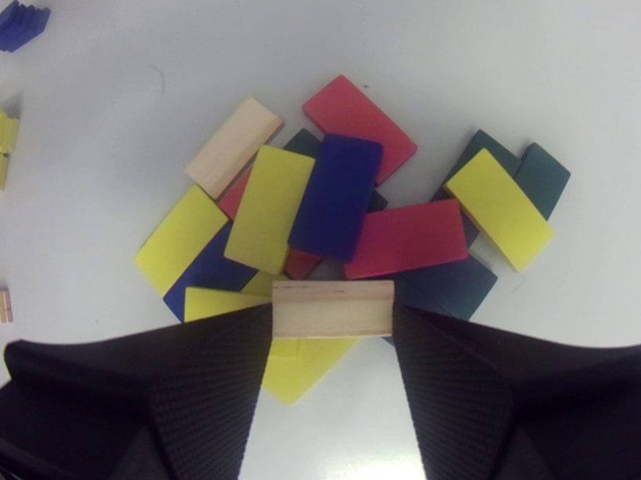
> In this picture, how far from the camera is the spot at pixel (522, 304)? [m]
The spot at pixel (522, 304) sits about 0.120 m away.
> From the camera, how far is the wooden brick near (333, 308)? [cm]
I'd say 14.0 cm.
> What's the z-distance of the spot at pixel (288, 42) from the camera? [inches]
The spot at pixel (288, 42) sits about 5.4 in away.
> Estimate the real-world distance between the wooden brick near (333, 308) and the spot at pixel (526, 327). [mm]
Best guess: 77 mm.
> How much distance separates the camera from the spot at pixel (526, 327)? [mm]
120 mm from the camera.
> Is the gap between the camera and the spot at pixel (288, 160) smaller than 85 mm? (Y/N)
N.
